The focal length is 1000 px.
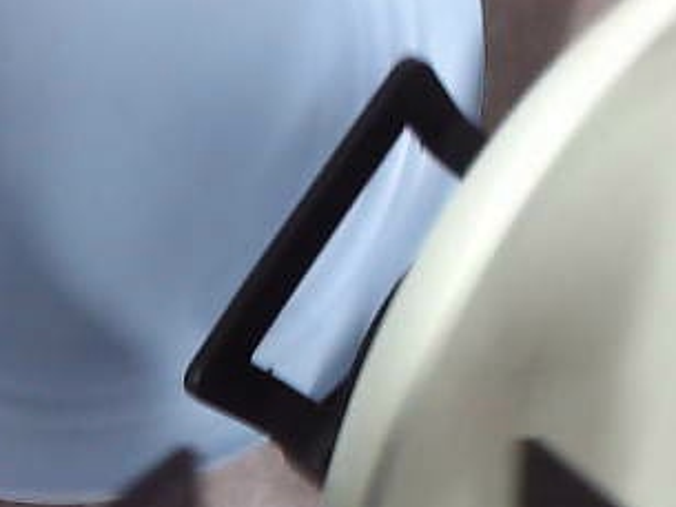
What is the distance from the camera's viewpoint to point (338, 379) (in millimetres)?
292

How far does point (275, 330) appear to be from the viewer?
0.287 metres

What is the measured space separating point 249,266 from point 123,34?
0.250 feet

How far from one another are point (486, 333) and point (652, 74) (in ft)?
0.140

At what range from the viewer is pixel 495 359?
13.8 cm

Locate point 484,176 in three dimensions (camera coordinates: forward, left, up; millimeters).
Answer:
(113, -17, 9)

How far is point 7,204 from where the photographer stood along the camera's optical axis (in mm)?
252

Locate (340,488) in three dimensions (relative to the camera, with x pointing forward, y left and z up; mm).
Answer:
(110, 0, -26)

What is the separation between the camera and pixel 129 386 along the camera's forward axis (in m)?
0.282

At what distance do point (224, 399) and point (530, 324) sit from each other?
13.8cm

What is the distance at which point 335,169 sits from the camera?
257 mm

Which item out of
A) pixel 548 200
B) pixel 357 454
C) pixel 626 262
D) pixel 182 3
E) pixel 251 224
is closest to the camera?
pixel 357 454

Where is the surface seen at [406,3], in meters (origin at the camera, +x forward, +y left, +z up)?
(0.278, -0.019, 0.070)

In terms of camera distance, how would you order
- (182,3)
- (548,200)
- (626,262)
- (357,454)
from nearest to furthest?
(357,454), (548,200), (626,262), (182,3)

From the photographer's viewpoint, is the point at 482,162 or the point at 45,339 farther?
the point at 45,339

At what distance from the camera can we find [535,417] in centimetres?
15.1

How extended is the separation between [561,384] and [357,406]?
0.054 metres

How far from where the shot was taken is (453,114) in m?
0.283

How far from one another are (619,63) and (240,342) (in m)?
0.161

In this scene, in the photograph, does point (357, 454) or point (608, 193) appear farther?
point (608, 193)

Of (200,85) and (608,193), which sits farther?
(200,85)

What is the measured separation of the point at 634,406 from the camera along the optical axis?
0.561 ft

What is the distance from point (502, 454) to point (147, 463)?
6.00 inches
